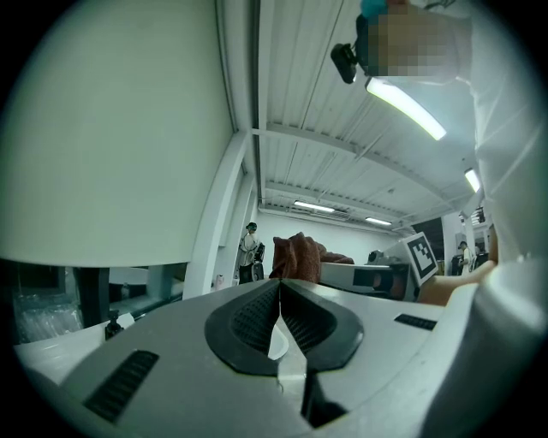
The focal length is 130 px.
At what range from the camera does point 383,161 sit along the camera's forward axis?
5.462 ft

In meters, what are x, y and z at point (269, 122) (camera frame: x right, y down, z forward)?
(-0.096, -1.341, 1.588)

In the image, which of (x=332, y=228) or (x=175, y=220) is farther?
(x=332, y=228)

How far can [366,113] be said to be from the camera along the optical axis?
3.679 feet

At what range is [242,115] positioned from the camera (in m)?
1.207

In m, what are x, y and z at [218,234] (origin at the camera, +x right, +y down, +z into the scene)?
(-0.585, 0.179, 1.250)

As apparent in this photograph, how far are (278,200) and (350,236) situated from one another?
305.6cm

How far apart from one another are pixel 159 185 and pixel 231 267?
66.31 inches

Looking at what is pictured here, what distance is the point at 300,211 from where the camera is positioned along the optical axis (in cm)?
431.0

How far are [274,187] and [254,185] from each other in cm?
53.2

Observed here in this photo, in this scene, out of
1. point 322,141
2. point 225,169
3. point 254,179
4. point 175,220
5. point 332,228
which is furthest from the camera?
point 332,228

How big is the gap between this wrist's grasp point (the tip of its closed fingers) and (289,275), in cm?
4.9

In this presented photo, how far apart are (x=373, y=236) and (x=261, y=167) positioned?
5165 millimetres

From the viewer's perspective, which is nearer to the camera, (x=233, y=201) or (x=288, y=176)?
(x=233, y=201)

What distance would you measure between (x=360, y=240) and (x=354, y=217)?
3.716 feet

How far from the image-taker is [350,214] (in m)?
3.952

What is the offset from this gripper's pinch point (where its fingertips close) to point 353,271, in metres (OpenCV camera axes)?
(0.085, 0.012, 0.026)

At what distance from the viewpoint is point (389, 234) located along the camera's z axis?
4684 millimetres

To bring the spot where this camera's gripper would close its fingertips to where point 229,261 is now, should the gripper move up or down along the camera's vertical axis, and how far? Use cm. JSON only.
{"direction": "down", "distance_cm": 65.5}

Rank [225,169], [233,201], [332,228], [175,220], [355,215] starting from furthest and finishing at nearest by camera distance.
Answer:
[332,228]
[355,215]
[233,201]
[225,169]
[175,220]

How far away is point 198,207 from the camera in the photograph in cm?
104.6

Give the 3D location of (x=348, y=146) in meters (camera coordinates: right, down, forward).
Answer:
(1.076, -1.060, 1.649)

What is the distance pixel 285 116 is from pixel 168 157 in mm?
1562

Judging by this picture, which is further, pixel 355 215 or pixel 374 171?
pixel 355 215

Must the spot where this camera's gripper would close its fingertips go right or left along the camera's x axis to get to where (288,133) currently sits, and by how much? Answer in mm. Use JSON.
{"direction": "right", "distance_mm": 167}

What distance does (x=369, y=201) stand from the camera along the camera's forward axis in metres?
3.192

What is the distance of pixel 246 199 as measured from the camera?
7.403 ft
